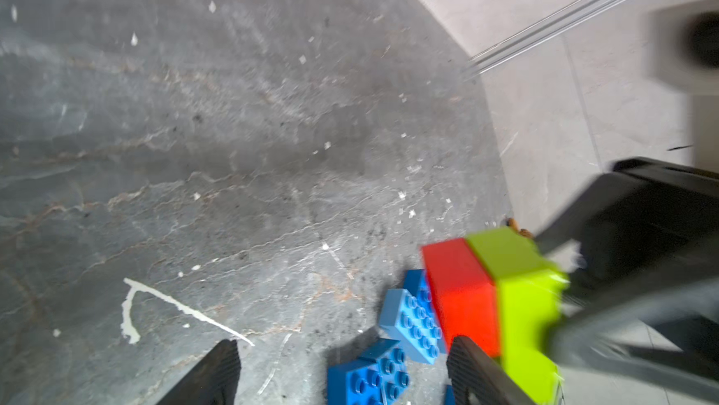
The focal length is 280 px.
Question: Reading this photo right to left, which comes first, the blue square brick @ (404,320) or the lime-green brick @ (530,280)?
Answer: The lime-green brick

Question: Does reaching the blue square brick @ (404,320) with the camera take a longer move than reaching the lime-green brick @ (530,280)?
Answer: Yes

Question: If we want the blue square brick @ (404,320) and the lime-green brick @ (530,280) less likely to touch, which way should the lime-green brick @ (530,280) be nudged sideways in the picture, right or left?
Answer: Right

